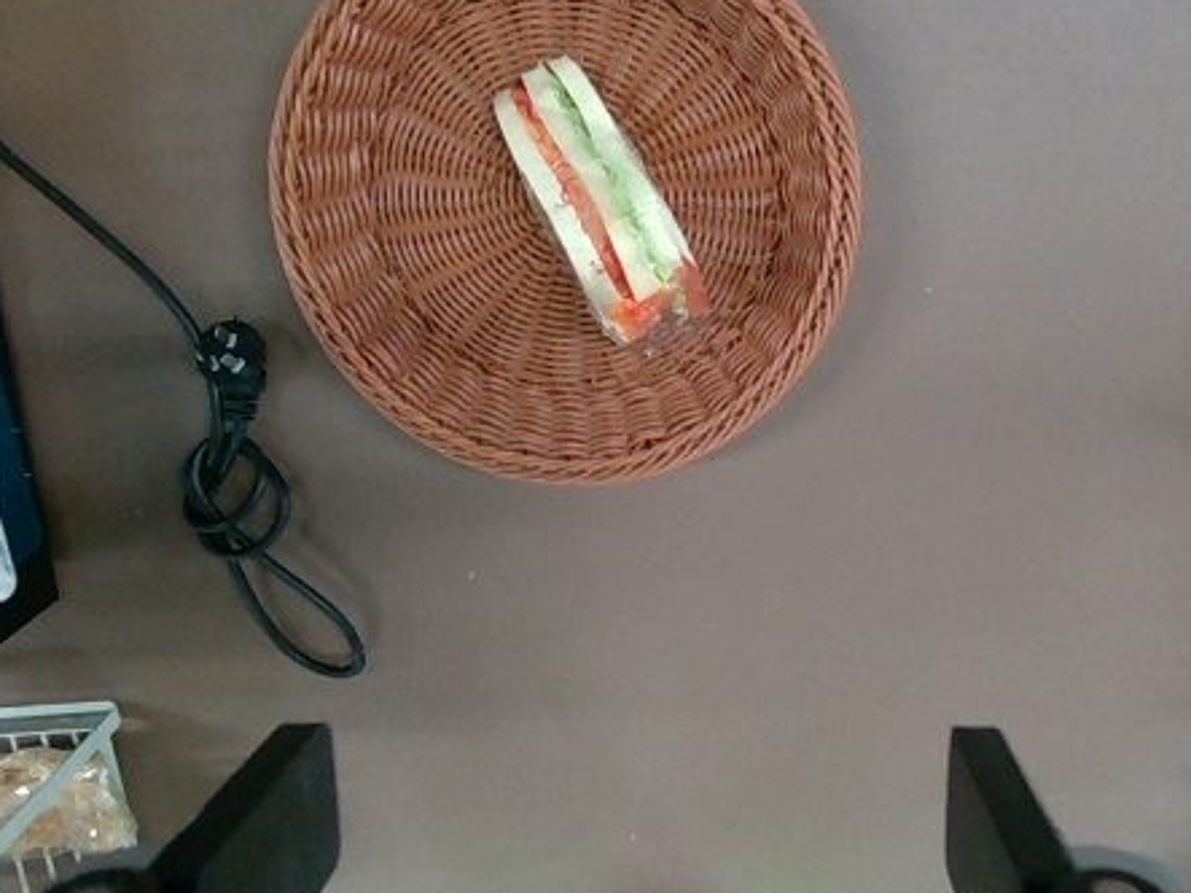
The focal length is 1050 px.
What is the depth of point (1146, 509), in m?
0.629
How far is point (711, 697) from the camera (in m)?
0.661
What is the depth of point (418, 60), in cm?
53.6
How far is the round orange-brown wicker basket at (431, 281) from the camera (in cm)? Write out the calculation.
True size ≈ 28.9 cm
Edge pixels: (272, 182), (858, 182)
Size in the image = 858 − 272 = 586 px
Depth = focal length × true size / size in the image = 1050 × 28.9 / 586 = 51.8 cm
